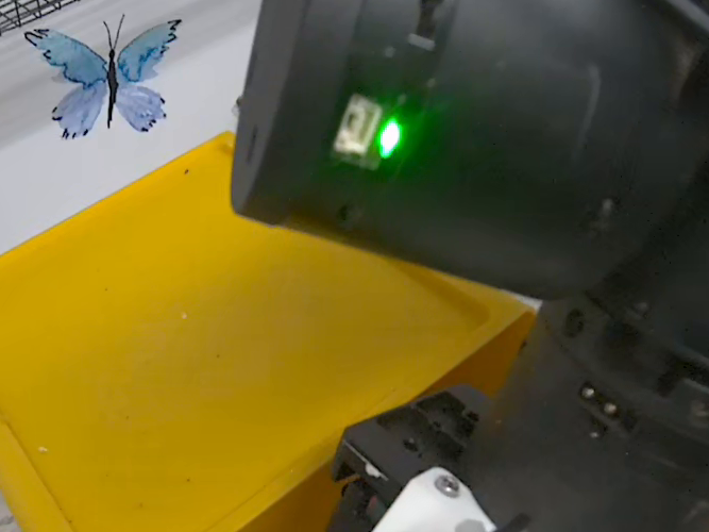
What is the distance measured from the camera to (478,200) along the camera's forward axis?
10.3cm

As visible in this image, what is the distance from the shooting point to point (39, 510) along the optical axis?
21.2cm

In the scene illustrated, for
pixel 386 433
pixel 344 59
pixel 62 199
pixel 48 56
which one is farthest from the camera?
pixel 62 199

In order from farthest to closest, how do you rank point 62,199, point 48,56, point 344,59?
point 62,199
point 48,56
point 344,59

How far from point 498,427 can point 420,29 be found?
3.11 inches

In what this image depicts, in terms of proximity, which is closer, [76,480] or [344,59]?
[344,59]

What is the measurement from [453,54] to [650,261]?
0.049m

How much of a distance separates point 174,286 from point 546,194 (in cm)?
21.8

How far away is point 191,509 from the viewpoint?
0.687ft

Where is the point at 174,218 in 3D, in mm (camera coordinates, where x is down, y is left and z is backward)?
(-19, 84, -333)

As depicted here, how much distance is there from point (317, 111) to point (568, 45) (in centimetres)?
3.2

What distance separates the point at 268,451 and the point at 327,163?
0.483 ft

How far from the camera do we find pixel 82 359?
265 mm

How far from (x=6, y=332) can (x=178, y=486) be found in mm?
116

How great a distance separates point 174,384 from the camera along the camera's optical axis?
0.827ft

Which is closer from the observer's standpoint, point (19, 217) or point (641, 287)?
point (641, 287)

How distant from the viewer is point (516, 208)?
104 mm

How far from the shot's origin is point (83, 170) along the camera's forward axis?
0.675m

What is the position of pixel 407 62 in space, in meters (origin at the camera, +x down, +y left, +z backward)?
(-0.021, -0.006, -0.093)

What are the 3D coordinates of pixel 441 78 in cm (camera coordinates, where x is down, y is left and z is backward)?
(-2.0, -1.0, -9.4)

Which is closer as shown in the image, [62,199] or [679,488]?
[679,488]

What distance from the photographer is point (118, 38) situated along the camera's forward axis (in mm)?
656

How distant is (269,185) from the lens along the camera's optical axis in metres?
0.098
